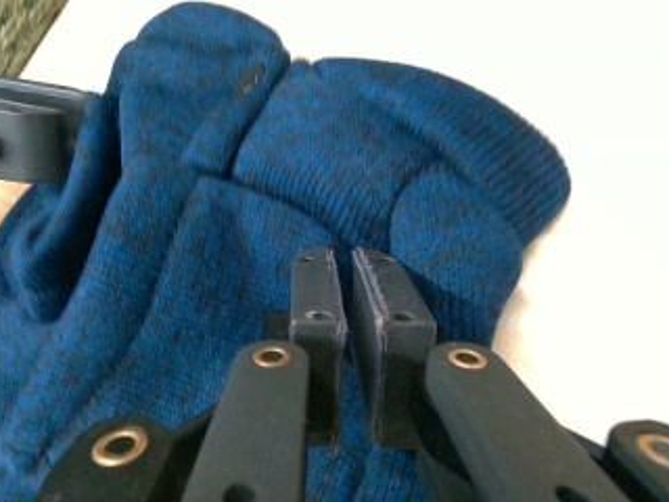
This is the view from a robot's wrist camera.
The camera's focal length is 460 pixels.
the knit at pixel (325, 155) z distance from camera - 10.2 centimeters
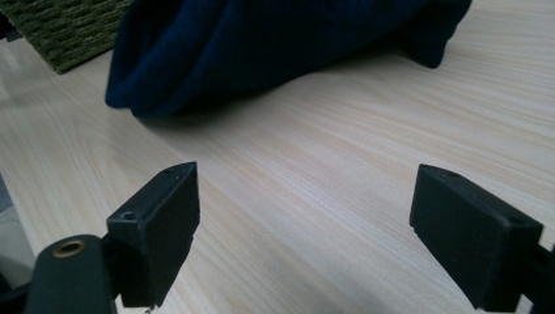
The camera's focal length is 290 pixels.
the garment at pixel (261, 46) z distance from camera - 21.1 centimeters
